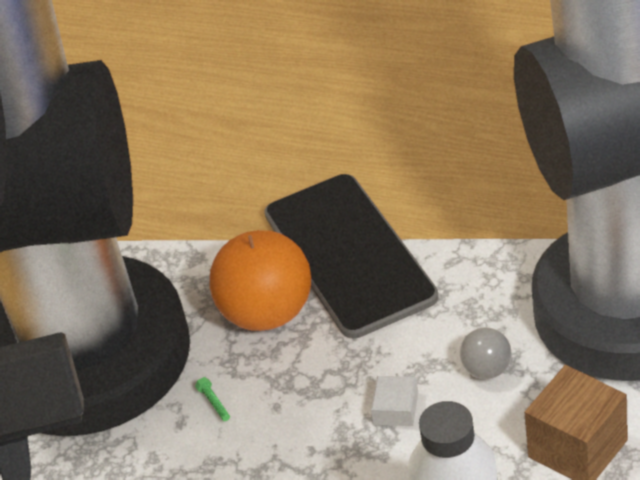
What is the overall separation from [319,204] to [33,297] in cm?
25.6

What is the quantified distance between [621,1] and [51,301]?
0.404 metres

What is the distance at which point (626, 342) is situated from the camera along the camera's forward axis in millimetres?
1082

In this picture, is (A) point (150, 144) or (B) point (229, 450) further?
(A) point (150, 144)

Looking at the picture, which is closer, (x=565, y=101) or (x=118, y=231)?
(x=565, y=101)

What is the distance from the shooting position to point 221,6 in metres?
1.464

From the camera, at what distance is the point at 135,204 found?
1297mm

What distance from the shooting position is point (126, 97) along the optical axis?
4.568 feet

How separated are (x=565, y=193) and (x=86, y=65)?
0.299 meters

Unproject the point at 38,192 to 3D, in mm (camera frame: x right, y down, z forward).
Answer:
(-166, -28, 1007)

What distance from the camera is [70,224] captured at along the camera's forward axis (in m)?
1.024

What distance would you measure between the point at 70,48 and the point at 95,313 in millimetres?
410

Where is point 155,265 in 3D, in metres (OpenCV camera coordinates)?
(-0.120, 0.019, 1.243)

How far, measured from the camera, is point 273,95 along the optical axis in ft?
4.488

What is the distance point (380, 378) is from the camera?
1.113 metres

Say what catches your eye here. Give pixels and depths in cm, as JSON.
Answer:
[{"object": "phone", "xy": [352, 256], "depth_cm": 121.0}]

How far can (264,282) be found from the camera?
1.137 metres

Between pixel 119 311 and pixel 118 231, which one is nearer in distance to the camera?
pixel 118 231
